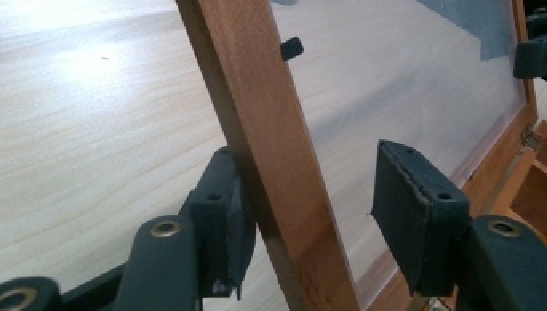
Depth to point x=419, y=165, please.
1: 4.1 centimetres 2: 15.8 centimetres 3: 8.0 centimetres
3
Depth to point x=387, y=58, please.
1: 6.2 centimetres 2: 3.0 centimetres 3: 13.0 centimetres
3
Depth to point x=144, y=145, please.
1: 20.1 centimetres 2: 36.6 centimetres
1
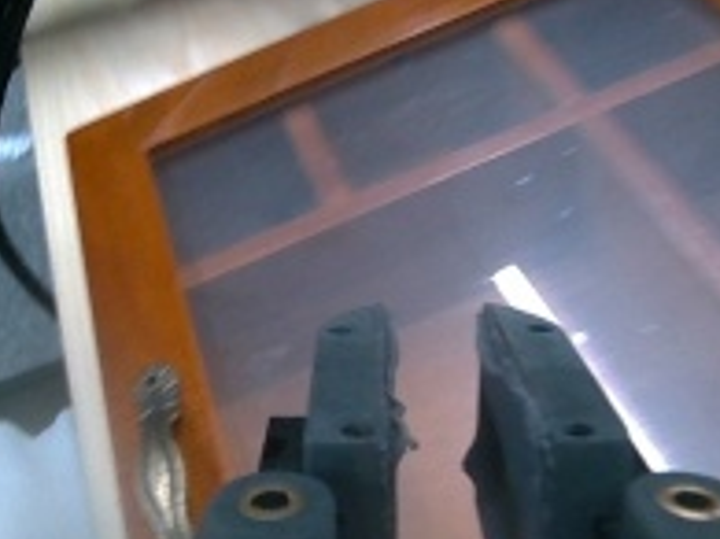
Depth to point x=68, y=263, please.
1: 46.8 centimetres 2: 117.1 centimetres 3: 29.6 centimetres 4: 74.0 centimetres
3
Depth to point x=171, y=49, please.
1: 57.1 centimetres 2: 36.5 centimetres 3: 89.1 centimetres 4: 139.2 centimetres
2
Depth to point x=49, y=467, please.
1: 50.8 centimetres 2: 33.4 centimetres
2
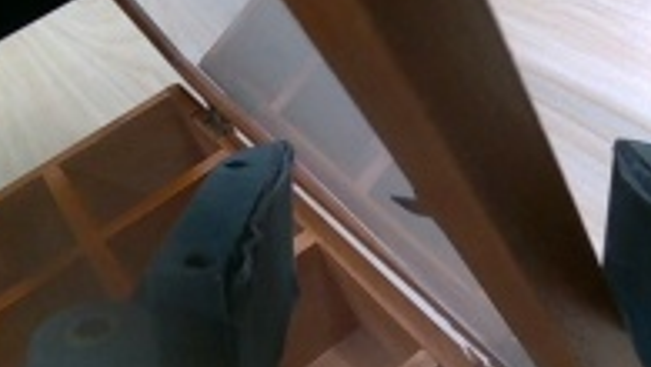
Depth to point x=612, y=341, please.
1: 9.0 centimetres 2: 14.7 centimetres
1
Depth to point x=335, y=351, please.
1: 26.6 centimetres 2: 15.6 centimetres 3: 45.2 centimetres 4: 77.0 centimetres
1
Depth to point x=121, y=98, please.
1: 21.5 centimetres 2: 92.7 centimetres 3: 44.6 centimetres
3
